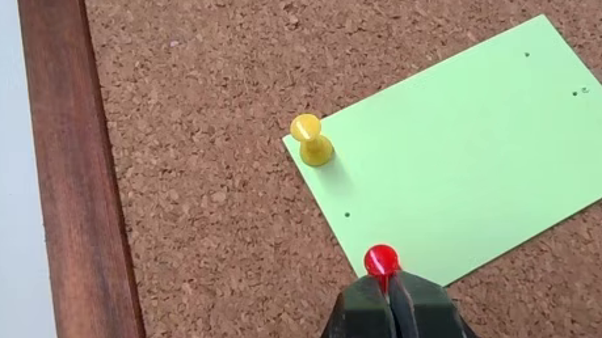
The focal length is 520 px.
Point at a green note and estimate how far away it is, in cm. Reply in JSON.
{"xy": [463, 160], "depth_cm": 12.3}
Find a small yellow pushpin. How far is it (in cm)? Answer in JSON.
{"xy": [318, 150], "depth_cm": 11.8}
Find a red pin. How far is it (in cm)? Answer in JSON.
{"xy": [382, 262], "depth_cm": 10.1}
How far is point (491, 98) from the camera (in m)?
0.13
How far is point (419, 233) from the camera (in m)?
0.12
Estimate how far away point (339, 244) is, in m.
0.12
